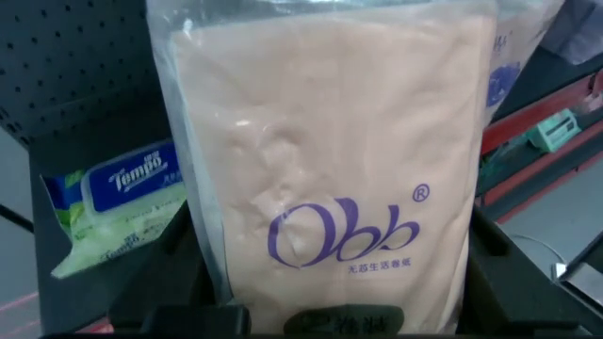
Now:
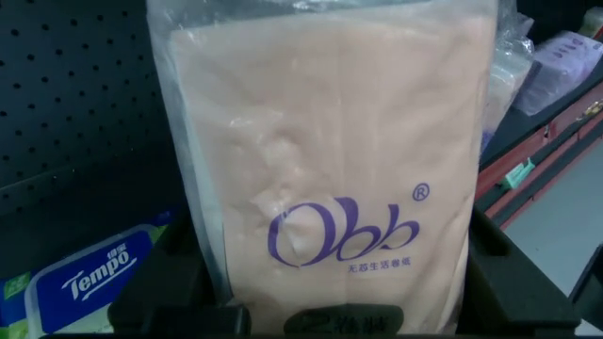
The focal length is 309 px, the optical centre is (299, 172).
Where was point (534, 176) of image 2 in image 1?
[578, 142]
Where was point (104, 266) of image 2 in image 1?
[141, 167]
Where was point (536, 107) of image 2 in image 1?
[584, 55]
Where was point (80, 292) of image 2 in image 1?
[122, 185]
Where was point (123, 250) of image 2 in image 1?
[157, 155]
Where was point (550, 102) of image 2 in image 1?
[600, 50]
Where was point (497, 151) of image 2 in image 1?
[529, 98]
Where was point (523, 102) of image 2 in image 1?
[569, 48]
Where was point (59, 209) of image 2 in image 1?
[105, 128]
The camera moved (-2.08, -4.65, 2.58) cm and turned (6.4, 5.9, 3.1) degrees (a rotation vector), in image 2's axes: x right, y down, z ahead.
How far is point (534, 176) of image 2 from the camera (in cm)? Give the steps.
Match in image 1: (578, 142)
Lens distortion: small
With the camera's turn undone = (578, 142) rotated by (-6.4, -5.9, -3.1) degrees = (523, 165)
Shift in x = 523 - 534 = -11 px
Pixels from centre = 523 - 299 = 224 px
Depth = (focal length × move right - pixels from centre × move ahead) / shift = (309 × (-2.08) - 224 × 2.58) / (-11) = (-642.72 - 577.92) / (-11) = -1220.64 / (-11) = 111.0 cm
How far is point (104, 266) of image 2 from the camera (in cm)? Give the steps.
Match in image 1: (141, 167)
Lens distortion: small
With the camera's turn undone = (141, 167) rotated by (-6.4, -5.9, -3.1) degrees = (98, 212)
Shift in y = 212 - 266 = -54 px
Pixels from centre = 212 - 172 = 40 px
Depth = (focal length × move down - pixels from centre × move ahead) / shift = (309 × (-4.65) - 40 × 2.58) / (-54) = (-1436.85 - 103.2) / (-54) = -1540.05 / (-54) = 28.5 cm
